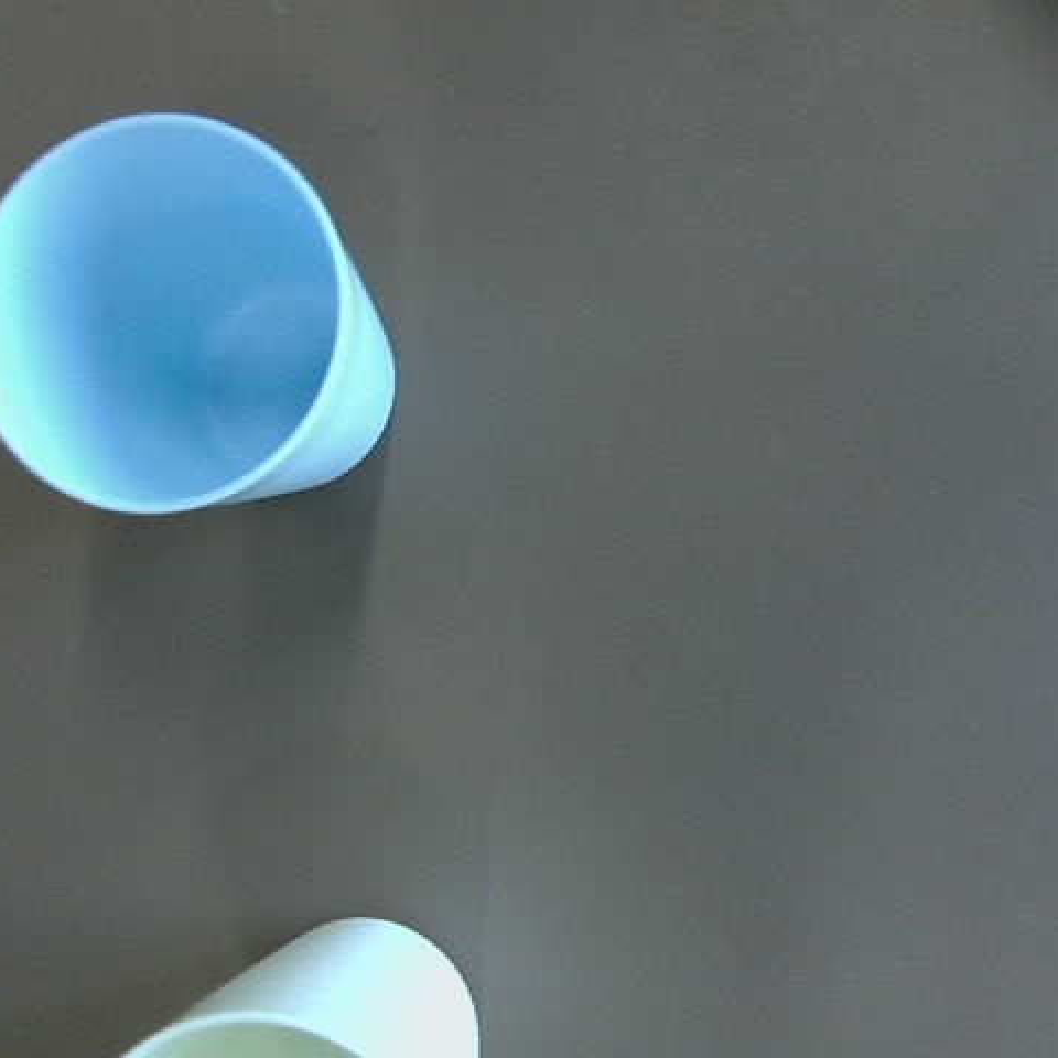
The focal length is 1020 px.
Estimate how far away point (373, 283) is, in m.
0.271
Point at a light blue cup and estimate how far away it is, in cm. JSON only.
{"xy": [179, 342], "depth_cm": 26.7}
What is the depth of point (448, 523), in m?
0.265
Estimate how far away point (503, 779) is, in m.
0.260
